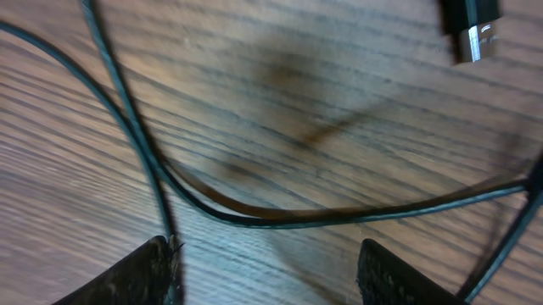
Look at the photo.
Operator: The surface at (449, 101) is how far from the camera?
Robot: I'd say 0.111m.
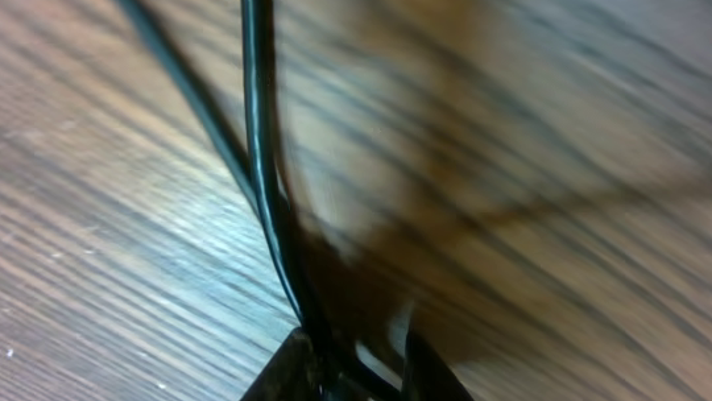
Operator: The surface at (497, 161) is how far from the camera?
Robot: I'd say 0.081m.
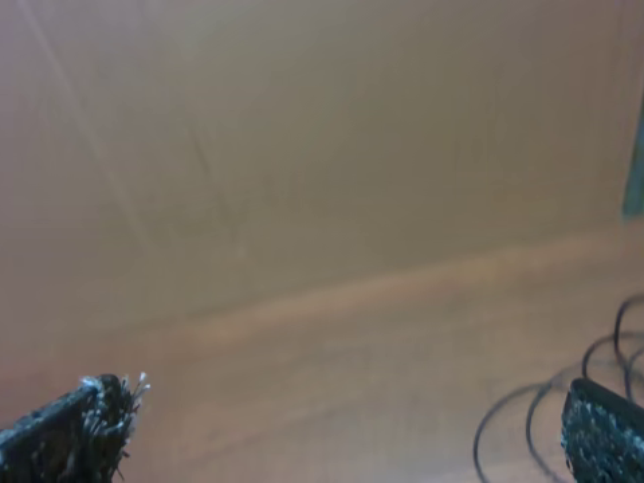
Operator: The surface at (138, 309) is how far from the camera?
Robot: I'd say 0.801m.
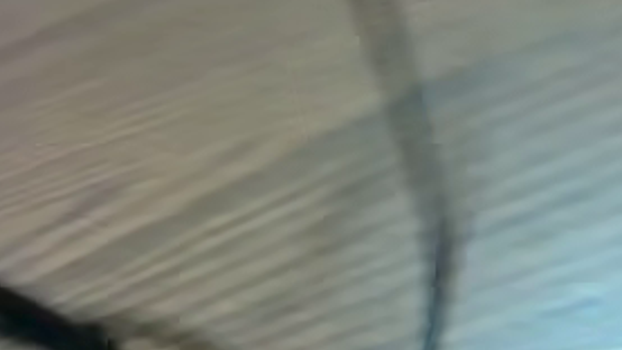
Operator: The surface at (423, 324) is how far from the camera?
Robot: I'd say 0.255m.
